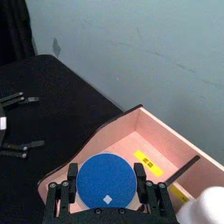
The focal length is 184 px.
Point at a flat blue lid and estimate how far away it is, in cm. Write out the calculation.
Position in the image: (107, 179)
Edges: (76, 181), (136, 179)
Apparent span = sqrt((136 - 76)^2 + (181 - 179)^2) = 60 px
Physical span: about 4.7 cm
Depth = focal length * physical span / apparent span = 184 * 4.7 / 60 = 14.4 cm
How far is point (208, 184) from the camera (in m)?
0.23
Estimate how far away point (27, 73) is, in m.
0.63
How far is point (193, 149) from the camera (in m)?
0.23
